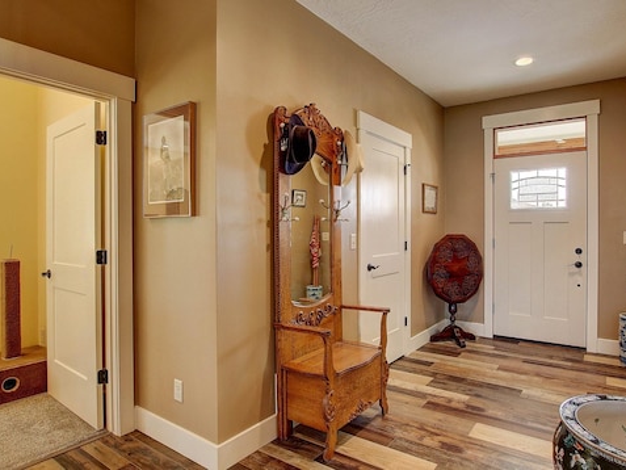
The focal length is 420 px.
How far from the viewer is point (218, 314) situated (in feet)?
7.10

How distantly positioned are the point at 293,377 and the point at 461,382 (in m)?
1.60

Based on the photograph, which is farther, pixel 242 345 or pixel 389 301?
pixel 389 301

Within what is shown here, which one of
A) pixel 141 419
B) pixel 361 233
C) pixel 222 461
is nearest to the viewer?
pixel 222 461

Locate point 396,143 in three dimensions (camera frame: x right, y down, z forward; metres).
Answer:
(0.78, -0.85, 3.86)

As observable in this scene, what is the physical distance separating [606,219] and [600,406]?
3.50 metres

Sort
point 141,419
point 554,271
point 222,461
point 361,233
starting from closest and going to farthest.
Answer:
1. point 222,461
2. point 141,419
3. point 361,233
4. point 554,271

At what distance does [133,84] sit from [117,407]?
1.95m

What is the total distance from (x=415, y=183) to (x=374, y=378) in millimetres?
2259

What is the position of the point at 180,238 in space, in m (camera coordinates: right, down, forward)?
(-0.73, 0.02, 2.36)

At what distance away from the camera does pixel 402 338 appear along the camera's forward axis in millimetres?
3966

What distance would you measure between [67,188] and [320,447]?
7.74 feet

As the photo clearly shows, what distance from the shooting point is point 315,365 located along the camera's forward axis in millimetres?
2402

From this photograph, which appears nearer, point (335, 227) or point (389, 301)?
point (335, 227)

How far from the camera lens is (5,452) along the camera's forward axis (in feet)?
7.83

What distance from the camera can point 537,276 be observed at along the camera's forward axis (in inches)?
173

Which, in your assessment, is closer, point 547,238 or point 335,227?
point 335,227

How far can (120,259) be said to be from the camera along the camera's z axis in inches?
101

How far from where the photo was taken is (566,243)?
422 centimetres

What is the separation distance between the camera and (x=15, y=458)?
2.32 meters

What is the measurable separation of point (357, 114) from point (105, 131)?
1797 mm

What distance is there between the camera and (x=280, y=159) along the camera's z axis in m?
2.47

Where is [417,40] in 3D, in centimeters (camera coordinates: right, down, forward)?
(82, -151, 321)
